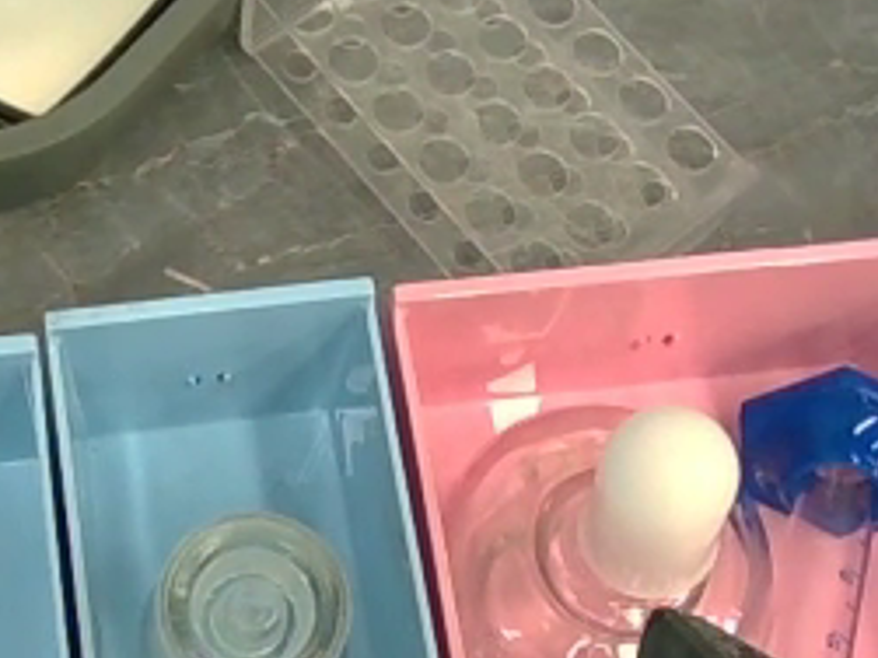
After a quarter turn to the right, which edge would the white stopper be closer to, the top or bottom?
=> bottom
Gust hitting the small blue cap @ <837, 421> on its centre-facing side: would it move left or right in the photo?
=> right
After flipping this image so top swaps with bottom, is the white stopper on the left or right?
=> right
